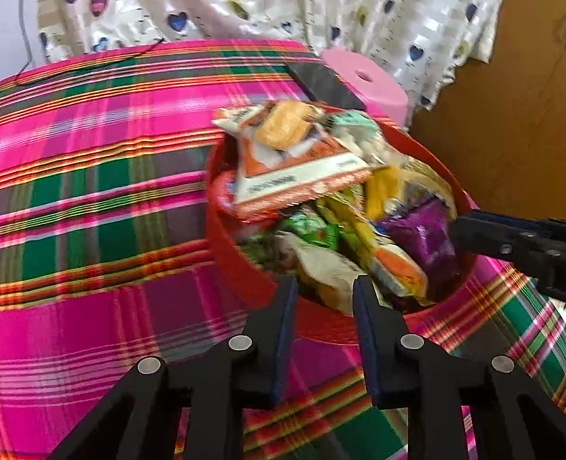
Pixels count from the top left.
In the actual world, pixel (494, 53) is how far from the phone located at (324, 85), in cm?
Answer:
71.6 centimetres
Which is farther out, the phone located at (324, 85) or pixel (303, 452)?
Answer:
The phone located at (324, 85)
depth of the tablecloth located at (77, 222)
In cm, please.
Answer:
21.1 centimetres
